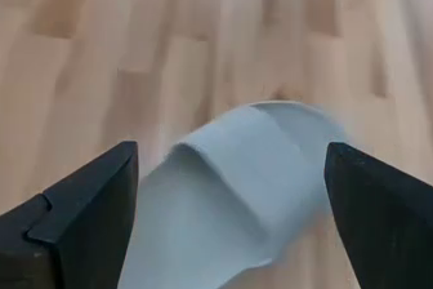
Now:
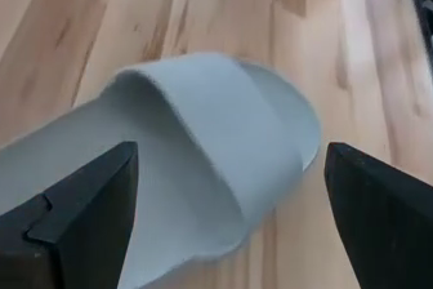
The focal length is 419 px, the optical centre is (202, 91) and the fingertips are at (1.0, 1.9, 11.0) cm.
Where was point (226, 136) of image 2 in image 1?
[255, 178]
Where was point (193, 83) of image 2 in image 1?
[227, 140]
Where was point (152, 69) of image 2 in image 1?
[195, 137]
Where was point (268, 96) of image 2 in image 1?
[292, 132]
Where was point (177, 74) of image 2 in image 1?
[214, 136]
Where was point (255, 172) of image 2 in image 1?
[280, 201]
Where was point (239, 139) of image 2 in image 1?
[266, 179]
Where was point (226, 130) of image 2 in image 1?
[255, 175]
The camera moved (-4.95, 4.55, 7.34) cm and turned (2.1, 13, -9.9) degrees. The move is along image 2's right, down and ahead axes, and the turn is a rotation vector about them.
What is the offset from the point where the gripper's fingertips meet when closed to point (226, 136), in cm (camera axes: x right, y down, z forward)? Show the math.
In image 1: (255, 178)
Lens distortion: small
Corrected for the turn = (255, 178) rotated by (-2.1, -13, 9.9) degrees = (143, 194)
Parallax in x = 143 - 226 = -83 px
Pixels from centre = 143 - 202 = -59 px
Depth = (focal length × move right - pixels from centre × move ahead) / parallax = (419 × (-4.95) - (-59) × 7.34) / (-83) = (-2074.05 - (-433.06)) / (-83) = -1640.99 / (-83) = 19.8 cm
Right of the camera = (x - centre x) × depth / focal length = (226 - 202) × 19.8 / 419 = 1.1 cm
Down from the camera = (y - centre y) × depth / focal length = (136 - 91) × 19.8 / 419 = 2.1 cm
From the fingertips = (right, down, depth) - fingertips = (1.1, 2.1, 19.8) - (1.0, 1.9, 11.0) = (0.1, 0.2, 8.8) cm
Would the fingertips close on that exact spot? no
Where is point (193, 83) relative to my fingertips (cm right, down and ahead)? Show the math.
In image 1: (227, 140)
Lens distortion: small
Corrected for the turn = (227, 140) rotated by (-2.1, -13, 9.9) degrees = (121, 152)
Parallax in x = 121 - 193 = -72 px
Pixels from centre = 121 - 202 = -81 px
Depth = (focal length × move right - pixels from centre × move ahead) / parallax = (419 × (-4.95) - (-81) × 7.34) / (-72) = (-2074.05 - (-594.54)) / (-72) = -1479.51 / (-72) = 20.5 cm
Right of the camera = (x - centre x) × depth / focal length = (193 - 202) × 20.5 / 419 = -0.4 cm
Down from the camera = (y - centre y) × depth / focal length = (83 - 91) × 20.5 / 419 = -0.4 cm
From the fingertips = (right, down, depth) - fingertips = (-0.4, -0.4, 20.5) - (1.0, 1.9, 11.0) = (-1.4, -2.3, 9.5) cm
Would the fingertips close on that exact spot? no
